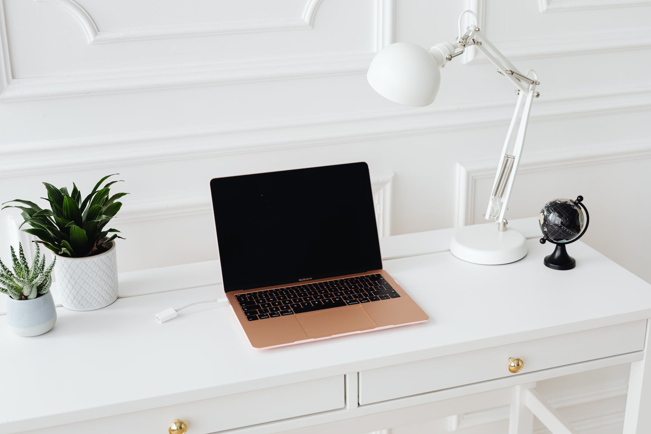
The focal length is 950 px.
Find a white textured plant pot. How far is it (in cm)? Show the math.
Location: (87, 280)
Endpoints: (58, 292), (117, 269)
Size in the image = sqrt((117 - 58)^2 + (292 - 269)^2) = 63 px
Actual size: about 11.3 cm
Depth = focal length * actual size / size in the image = 950 * 11.3 / 63 = 170.4 cm
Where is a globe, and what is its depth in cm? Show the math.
Location: (562, 220)
Endpoints: (540, 227), (583, 213)
Size in the image = sqrt((583 - 540)^2 + (227 - 213)^2) = 45 px
Actual size: about 8.6 cm
Depth = focal length * actual size / size in the image = 950 * 8.6 / 45 = 181.6 cm
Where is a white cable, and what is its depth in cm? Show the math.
Location: (173, 311)
Endpoints: (156, 317), (224, 297)
Size in the image = sqrt((224 - 156)^2 + (317 - 297)^2) = 71 px
Actual size: about 12.5 cm
Depth = focal length * actual size / size in the image = 950 * 12.5 / 71 = 167.3 cm
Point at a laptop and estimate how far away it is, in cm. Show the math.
Location: (306, 256)
Endpoints: (216, 178), (395, 326)
Size in the image = sqrt((395 - 216)^2 + (326 - 178)^2) = 232 px
Actual size: about 43.2 cm
Depth = focal length * actual size / size in the image = 950 * 43.2 / 232 = 176.9 cm
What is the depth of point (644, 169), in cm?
226.1
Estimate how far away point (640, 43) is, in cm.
212.2
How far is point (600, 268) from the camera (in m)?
1.83
